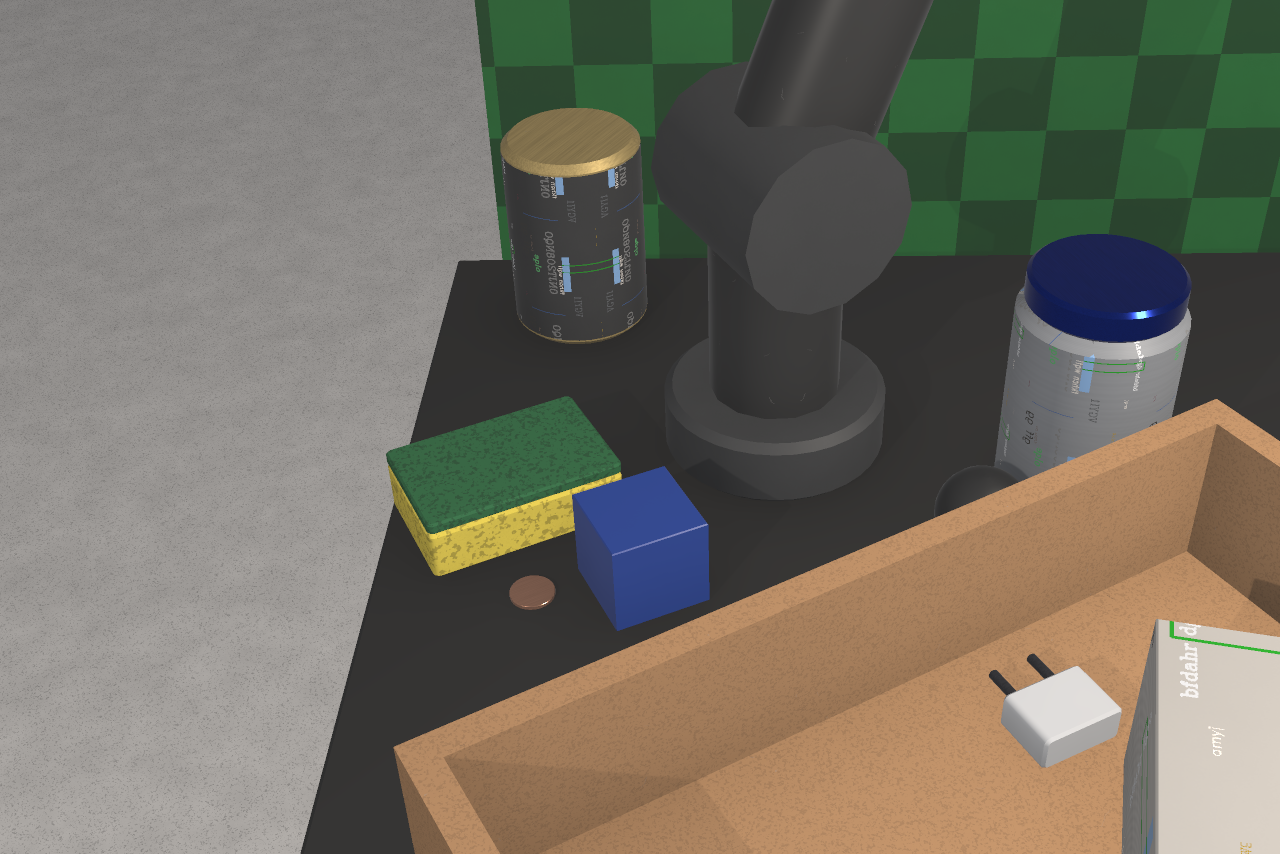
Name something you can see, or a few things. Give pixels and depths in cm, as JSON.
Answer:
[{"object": "charger", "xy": [1057, 713], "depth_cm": 59.8}, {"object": "can", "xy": [576, 224], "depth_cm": 80.0}]

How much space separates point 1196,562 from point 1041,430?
3.66 inches

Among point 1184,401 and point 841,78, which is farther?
point 1184,401

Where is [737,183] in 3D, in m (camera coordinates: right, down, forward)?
(0.041, -0.102, 0.649)

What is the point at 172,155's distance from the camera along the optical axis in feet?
9.858

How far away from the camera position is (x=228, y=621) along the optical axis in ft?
6.424

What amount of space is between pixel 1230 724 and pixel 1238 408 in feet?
1.015

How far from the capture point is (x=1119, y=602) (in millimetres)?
669

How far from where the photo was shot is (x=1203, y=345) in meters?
0.826

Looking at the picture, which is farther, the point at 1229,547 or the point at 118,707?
the point at 118,707

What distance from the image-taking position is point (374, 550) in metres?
2.056

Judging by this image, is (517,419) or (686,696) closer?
(686,696)

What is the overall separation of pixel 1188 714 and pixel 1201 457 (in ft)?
0.572

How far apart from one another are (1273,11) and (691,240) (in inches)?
16.86

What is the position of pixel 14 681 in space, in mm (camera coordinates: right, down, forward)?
(-766, 312, 1889)

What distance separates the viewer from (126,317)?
2.542m

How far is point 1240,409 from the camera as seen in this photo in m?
0.780

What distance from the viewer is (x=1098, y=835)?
572 mm
